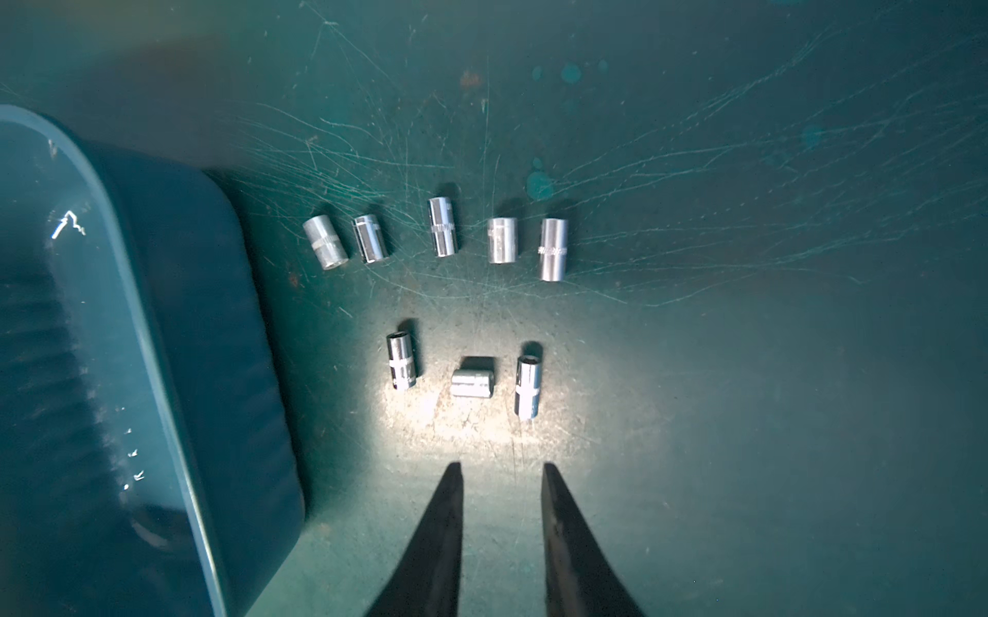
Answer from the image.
what's the in-plane offset to the storage box at pixel (142,331) from the tool tip's line
[inches]
=> 5.1 inches left and 0.8 inches up
What's the camera depth reading for the storage box at pixel (142,331) (inches)?
=> 5.0 inches
